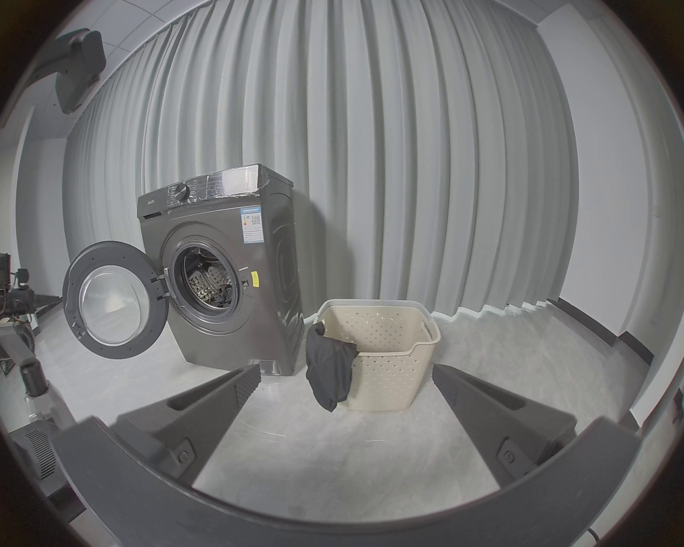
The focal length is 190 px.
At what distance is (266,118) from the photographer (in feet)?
2.695

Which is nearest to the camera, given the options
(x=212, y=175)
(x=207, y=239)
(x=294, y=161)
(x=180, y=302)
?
(x=212, y=175)

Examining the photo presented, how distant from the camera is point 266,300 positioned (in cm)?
61.9

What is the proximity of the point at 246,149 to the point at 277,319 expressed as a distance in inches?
39.38

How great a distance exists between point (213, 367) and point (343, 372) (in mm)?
732

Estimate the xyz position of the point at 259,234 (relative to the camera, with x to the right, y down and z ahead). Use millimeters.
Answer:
(-261, -120, 540)

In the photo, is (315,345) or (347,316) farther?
(347,316)

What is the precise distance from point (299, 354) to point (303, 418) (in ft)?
1.175

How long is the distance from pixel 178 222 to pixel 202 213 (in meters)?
0.121

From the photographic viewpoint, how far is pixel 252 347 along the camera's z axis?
69.2 cm

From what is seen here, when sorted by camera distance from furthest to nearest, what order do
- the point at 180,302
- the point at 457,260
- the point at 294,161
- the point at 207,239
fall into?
1. the point at 457,260
2. the point at 294,161
3. the point at 180,302
4. the point at 207,239

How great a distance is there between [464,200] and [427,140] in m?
0.396

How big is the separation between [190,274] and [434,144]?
138.5 centimetres

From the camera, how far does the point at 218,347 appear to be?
69.5 cm

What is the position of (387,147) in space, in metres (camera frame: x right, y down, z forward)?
(0.237, -0.672, 0.868)

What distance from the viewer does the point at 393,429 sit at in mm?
524

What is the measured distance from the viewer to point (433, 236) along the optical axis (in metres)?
1.002

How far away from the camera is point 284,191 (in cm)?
71.0

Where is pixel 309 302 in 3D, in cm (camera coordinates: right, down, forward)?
(-22.2, 19.1, 118.4)

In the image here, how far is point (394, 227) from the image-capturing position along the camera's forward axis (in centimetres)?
100.7

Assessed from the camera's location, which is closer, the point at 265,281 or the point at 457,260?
the point at 265,281

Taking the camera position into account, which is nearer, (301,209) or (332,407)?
(332,407)

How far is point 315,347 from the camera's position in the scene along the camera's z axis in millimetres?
483
